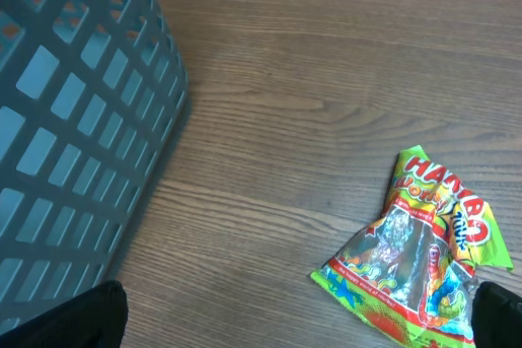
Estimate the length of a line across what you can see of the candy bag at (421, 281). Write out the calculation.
Actual span ≈ 13.4 cm
Opposite edges: (384, 332), (482, 200)
Span in the image = √((482 - 384)² + (332 - 200)²) = 164 px
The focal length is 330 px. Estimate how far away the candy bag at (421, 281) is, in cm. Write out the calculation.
Distance from the camera = focal length × actual span / span in the image = 330 × 13.4 / 164 = 27.0 cm
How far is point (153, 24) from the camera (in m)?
0.249
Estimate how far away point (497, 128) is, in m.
0.334
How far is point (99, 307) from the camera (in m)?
0.077
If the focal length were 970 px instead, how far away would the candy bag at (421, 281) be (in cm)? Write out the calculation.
Distance from the camera = focal length × actual span / span in the image = 970 × 13.4 / 164 = 79.3 cm
